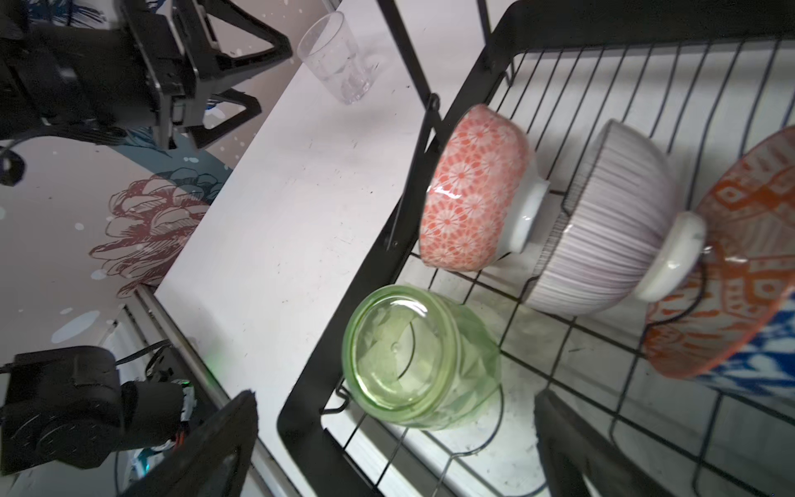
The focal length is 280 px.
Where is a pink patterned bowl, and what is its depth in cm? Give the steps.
Position in the image: (487, 190)
Edges: (434, 176), (534, 217)
Span in the image = √((534 - 434)² + (217 - 176)²) = 108 px
True span ≈ 6.6 cm
Depth = focal length × true span / span in the image = 280 × 6.6 / 108 = 17.1 cm
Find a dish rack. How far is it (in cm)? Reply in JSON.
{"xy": [680, 68], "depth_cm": 23.5}
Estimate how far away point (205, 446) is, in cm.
7.2
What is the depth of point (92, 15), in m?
0.414
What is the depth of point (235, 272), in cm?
41.8
